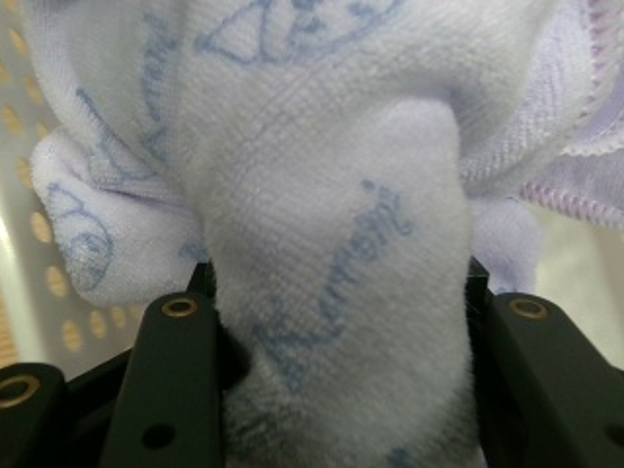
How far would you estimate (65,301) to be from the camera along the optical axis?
96mm

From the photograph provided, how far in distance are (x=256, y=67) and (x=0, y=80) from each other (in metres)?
0.09

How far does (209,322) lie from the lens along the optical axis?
0.07 metres

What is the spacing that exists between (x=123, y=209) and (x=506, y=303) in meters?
0.08

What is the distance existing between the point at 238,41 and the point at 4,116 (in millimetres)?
85

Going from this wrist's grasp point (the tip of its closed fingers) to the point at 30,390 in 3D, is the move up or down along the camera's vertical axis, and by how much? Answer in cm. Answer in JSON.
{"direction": "down", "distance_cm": 2.1}

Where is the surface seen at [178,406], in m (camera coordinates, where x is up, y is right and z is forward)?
(-0.022, -0.017, 0.054)

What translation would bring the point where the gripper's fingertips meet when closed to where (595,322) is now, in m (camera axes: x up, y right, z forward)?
(-0.037, 0.122, 0.082)

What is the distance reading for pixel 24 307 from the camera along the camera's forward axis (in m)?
0.10

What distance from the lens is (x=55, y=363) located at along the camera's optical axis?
9.8cm

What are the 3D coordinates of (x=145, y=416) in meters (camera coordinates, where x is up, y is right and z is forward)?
(-0.023, -0.021, 0.052)

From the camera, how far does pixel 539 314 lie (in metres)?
0.07

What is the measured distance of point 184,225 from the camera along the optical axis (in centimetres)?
9.8

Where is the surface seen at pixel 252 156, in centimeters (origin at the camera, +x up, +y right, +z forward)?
(1.1, -0.9, 6.0)

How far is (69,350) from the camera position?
10.1cm

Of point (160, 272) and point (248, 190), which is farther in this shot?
point (160, 272)

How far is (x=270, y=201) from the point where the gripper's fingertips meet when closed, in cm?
5.4

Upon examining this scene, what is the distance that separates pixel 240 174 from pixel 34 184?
0.06 meters

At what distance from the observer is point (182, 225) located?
0.10 metres

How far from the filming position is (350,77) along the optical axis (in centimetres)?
5.9

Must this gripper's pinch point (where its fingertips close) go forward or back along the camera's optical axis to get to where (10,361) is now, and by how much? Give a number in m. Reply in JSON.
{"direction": "forward", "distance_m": 0.059}

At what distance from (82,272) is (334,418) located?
0.221ft
